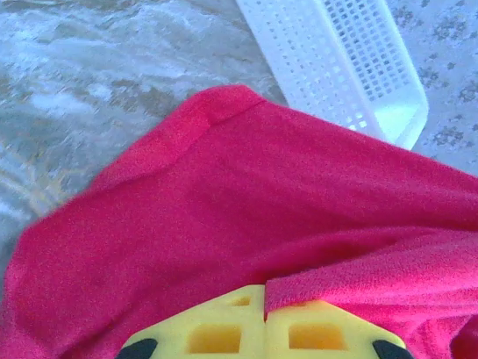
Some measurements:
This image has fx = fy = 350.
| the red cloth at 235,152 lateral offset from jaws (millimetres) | left 19 |
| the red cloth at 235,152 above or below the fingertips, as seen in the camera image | above |
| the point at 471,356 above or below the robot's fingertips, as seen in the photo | below |
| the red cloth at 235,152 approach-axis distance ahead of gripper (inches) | 6 |
